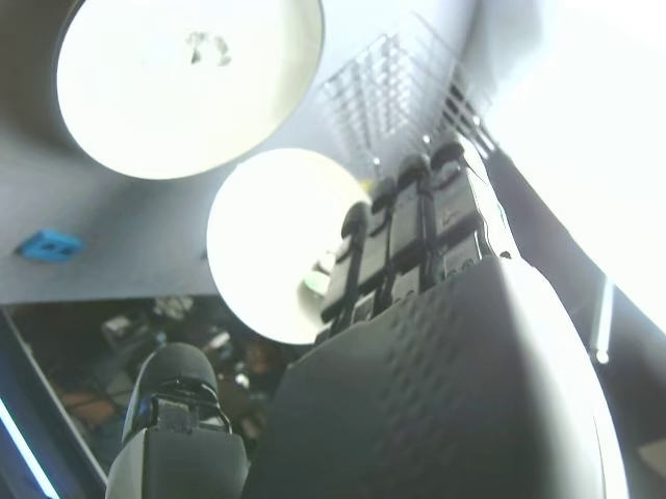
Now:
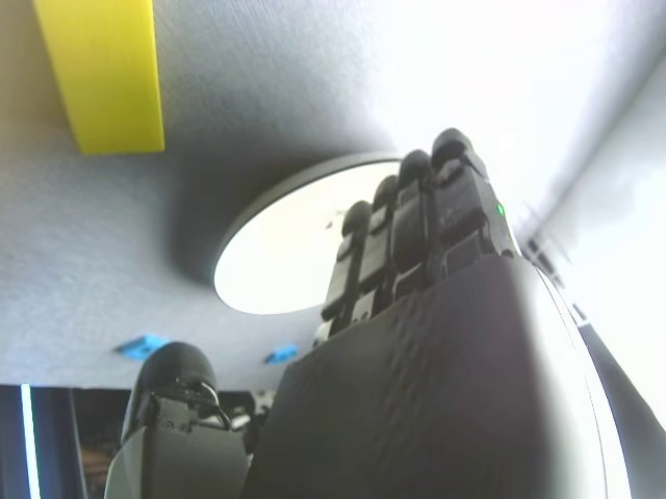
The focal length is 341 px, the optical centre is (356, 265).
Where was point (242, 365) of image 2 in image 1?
[180, 263]
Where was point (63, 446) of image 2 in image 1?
[26, 379]
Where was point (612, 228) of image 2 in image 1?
[516, 44]
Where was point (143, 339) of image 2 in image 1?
[40, 235]
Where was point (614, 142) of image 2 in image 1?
out of view
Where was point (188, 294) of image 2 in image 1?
[64, 171]
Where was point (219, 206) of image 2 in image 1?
[37, 35]
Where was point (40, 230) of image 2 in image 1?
out of view
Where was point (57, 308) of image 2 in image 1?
out of view
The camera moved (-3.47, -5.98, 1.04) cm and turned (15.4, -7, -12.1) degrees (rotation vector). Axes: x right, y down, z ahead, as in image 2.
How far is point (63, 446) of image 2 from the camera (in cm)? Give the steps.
Match in image 1: (26, 379)
Lens distortion: too large to triangulate
Depth ≈ 46.6 cm
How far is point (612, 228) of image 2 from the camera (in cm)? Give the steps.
Match in image 1: (516, 44)
Lens distortion: small
Without the rotation = (516, 44) rotated by (-15.4, 7, 12.1) degrees = (581, 185)
Disparity in y = 185 − 228 = -43 px
Pixels from centre = 185 − 265 = -80 px
Depth = (focal length × move down − pixels from centre × move ahead) / disparity = (341 × (-5.98) − (-80) × 1.04) / (-43) = (-2039.18 − (-83.2)) / (-43) = -1955.98 / (-43) = 45.5 cm
